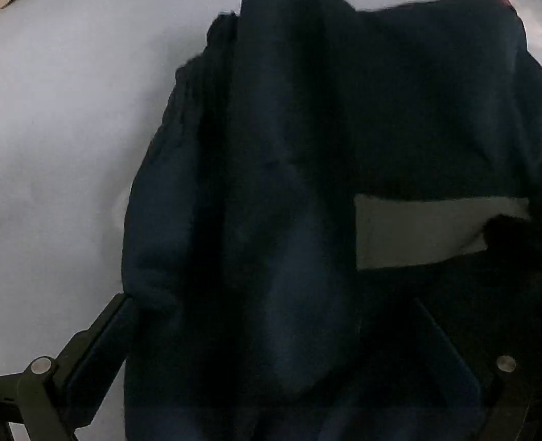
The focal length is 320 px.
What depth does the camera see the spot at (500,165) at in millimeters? 124
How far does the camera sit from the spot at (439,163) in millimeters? 120
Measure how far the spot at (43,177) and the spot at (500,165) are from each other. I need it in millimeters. 257
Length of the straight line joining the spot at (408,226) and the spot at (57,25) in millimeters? 396
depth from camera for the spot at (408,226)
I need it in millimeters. 117
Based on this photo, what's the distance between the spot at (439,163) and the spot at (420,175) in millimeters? 12
